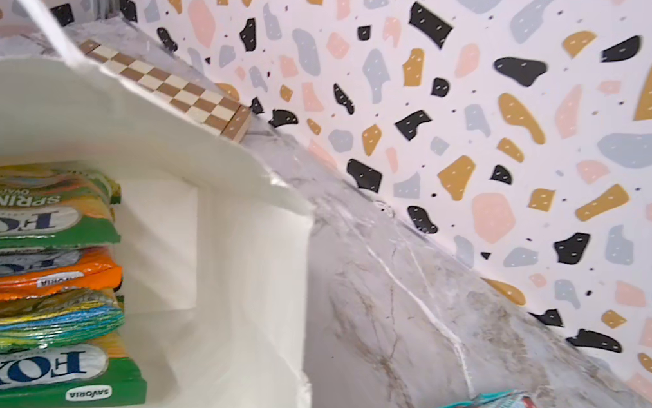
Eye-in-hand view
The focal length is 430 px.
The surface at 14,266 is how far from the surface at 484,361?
About 0.437 m
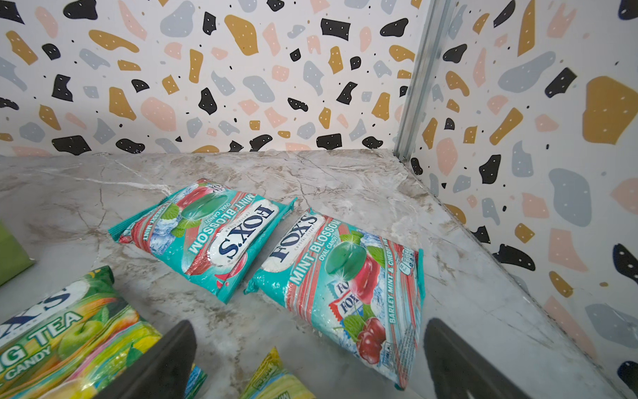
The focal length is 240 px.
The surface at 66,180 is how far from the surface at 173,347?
About 0.434 m
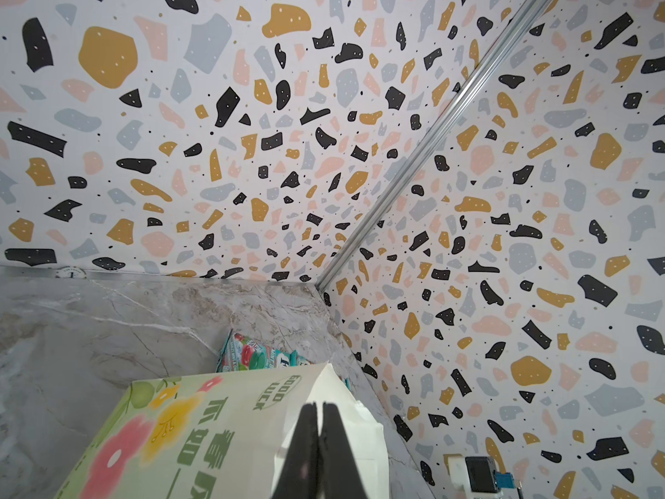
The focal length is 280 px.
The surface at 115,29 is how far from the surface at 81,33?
About 0.034 m
